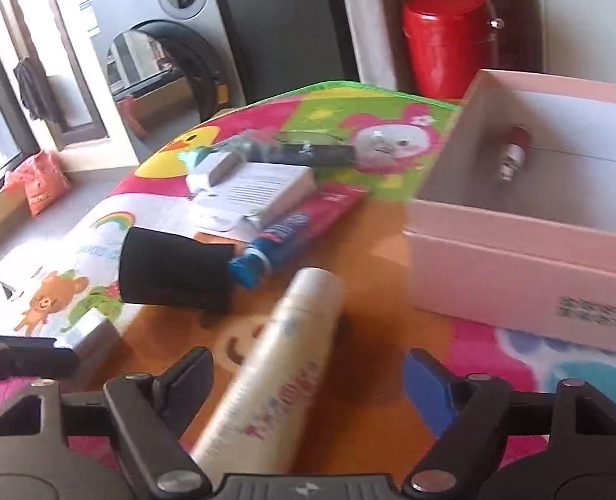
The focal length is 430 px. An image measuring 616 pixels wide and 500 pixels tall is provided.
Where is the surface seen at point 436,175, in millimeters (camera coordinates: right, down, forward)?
(65, -38, 209)

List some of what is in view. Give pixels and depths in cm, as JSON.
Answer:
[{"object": "open pink box", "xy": [585, 267], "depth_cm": 15.3}]

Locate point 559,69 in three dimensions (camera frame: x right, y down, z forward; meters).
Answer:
(0.922, -0.664, 1.285)

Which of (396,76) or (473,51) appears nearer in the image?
(473,51)

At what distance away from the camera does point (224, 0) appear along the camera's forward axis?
44.17 inches

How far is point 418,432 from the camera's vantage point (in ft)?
0.559

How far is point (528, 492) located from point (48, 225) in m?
2.077

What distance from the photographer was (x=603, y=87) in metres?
0.252

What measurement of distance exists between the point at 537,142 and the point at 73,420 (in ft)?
1.163

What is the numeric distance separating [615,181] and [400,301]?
201mm

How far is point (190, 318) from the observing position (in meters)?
0.254

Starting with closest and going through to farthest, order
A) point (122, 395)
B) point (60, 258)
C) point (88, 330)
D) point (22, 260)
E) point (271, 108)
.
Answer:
point (122, 395) < point (88, 330) < point (60, 258) < point (271, 108) < point (22, 260)

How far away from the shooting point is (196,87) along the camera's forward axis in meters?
1.194

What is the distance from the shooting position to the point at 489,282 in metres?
0.184

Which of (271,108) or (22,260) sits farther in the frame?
(22,260)

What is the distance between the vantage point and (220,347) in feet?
0.762

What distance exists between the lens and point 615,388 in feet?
0.512

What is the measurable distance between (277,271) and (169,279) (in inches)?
2.65
